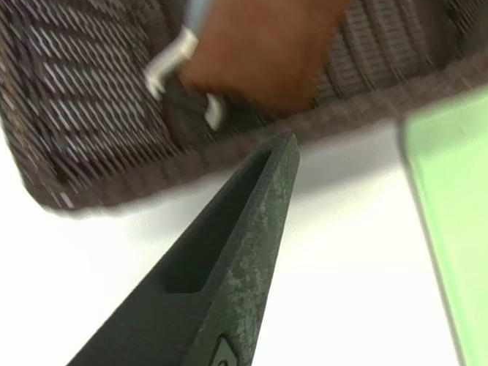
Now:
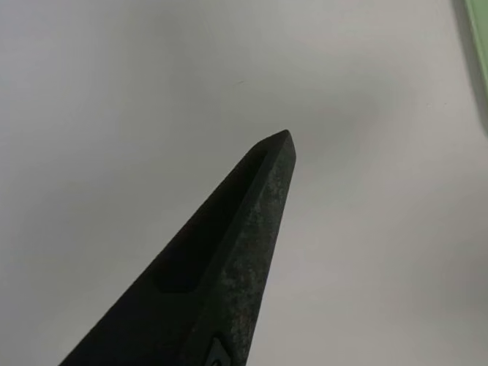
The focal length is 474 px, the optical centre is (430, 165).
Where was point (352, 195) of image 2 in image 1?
out of view
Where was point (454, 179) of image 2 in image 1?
out of view
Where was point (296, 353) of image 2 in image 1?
out of view
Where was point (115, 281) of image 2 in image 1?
out of view
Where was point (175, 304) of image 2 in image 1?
on the gripper
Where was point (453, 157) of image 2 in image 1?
out of view
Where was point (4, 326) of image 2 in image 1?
out of view
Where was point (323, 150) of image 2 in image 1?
out of view
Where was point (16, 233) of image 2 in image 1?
out of view
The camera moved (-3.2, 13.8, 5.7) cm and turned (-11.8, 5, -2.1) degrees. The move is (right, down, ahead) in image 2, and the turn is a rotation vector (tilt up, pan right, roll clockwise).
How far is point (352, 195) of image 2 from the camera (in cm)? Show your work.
Match in image 1: out of view, so can't triangulate
Depth by eye ≈ 29.3 cm
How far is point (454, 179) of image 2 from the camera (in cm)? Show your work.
Match in image 1: out of view, so can't triangulate
Depth by eye ≈ 28.9 cm
